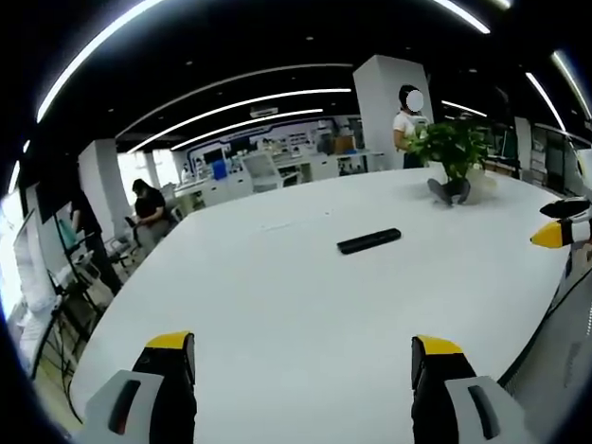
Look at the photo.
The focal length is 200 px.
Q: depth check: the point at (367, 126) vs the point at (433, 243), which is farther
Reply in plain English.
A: Of the point at (367, 126) and the point at (433, 243), the one sitting further away is the point at (367, 126).
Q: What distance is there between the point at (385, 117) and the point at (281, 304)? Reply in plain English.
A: Going straight from the point at (385, 117) to the point at (281, 304) covers 3062 millimetres.
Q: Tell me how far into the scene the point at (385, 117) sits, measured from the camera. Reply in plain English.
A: The point at (385, 117) appears at a camera distance of 2477 millimetres.
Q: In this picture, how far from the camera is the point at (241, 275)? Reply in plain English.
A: The distance between the lens and the point at (241, 275) is 405 millimetres.
